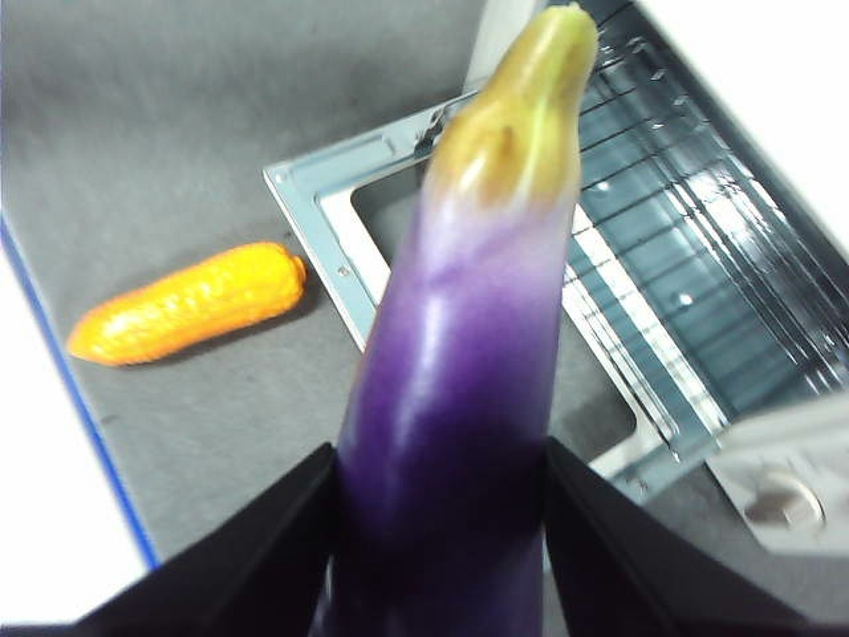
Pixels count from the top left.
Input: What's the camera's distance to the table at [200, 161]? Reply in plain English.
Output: The table at [200, 161] is at a depth of 42.1 centimetres.
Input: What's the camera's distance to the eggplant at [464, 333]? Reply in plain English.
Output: The eggplant at [464, 333] is at a depth of 9.7 centimetres.
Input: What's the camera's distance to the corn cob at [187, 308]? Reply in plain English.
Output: The corn cob at [187, 308] is at a depth of 34.4 centimetres.
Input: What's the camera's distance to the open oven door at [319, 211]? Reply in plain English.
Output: The open oven door at [319, 211] is at a depth of 37.8 centimetres.
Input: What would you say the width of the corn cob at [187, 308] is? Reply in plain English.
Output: The span of the corn cob at [187, 308] from edge to edge is 4.4 centimetres.
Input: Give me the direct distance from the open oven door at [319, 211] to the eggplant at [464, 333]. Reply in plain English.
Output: The eggplant at [464, 333] lies at a distance from the open oven door at [319, 211] of about 30.0 centimetres.
